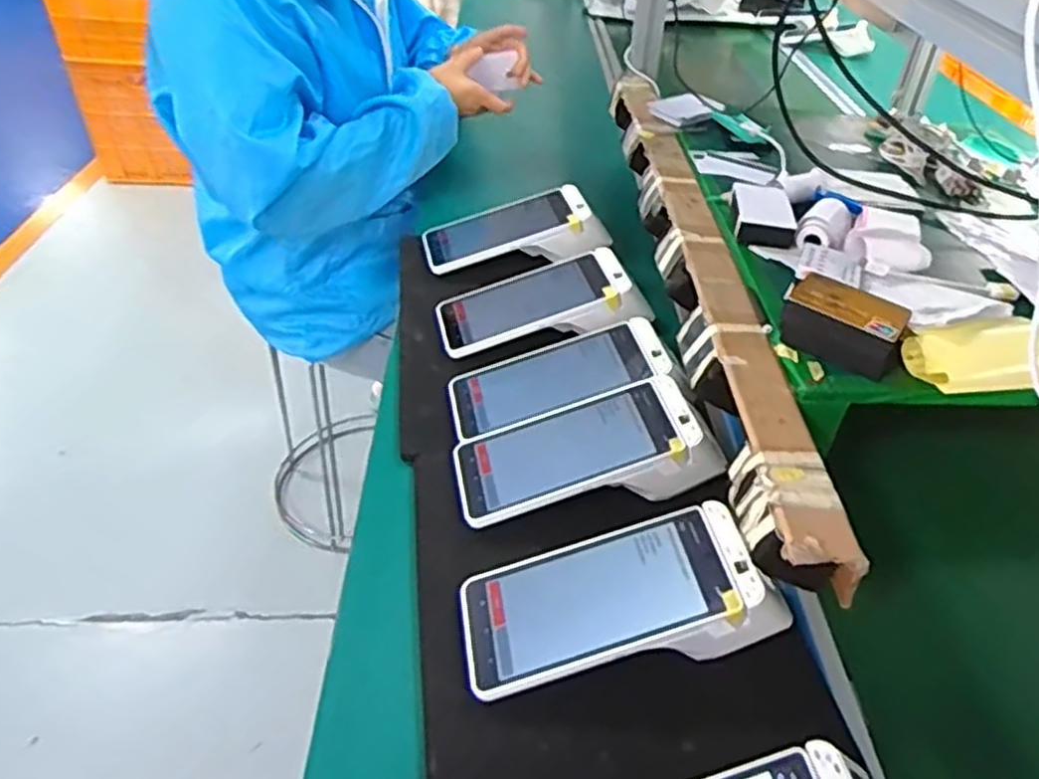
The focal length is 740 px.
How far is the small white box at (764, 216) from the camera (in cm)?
74.2
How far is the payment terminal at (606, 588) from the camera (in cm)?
48.8
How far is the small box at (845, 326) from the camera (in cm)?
59.6
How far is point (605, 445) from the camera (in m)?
0.56
